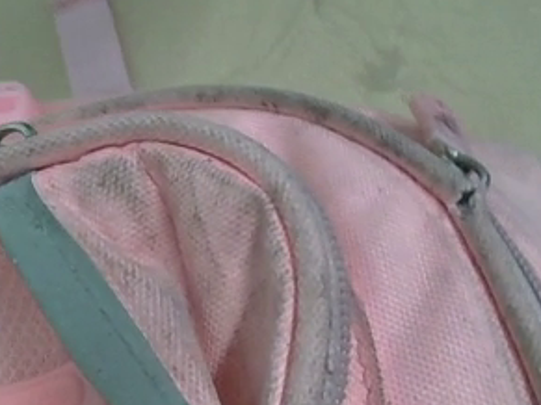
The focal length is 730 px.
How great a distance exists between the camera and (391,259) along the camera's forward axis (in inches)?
4.82

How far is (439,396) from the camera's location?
10.8 cm

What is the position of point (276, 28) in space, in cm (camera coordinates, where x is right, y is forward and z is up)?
(0.2, 32.4, 7.4)

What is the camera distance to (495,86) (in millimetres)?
297

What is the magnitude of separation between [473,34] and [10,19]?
20.7 centimetres

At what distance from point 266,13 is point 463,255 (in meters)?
0.226

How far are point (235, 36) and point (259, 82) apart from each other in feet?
0.095

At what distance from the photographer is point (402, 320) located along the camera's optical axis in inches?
4.54

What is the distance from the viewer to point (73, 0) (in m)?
0.345

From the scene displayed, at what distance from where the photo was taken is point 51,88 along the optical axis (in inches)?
12.50

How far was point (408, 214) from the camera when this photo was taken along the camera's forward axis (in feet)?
0.423

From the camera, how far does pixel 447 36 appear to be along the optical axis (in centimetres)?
31.4

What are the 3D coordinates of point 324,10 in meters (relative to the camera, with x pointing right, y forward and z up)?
(0.023, 0.327, 0.083)

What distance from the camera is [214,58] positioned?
12.50 inches

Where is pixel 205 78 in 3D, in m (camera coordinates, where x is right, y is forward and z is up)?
(-0.027, 0.312, 0.051)

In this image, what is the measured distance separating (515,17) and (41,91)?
204 millimetres
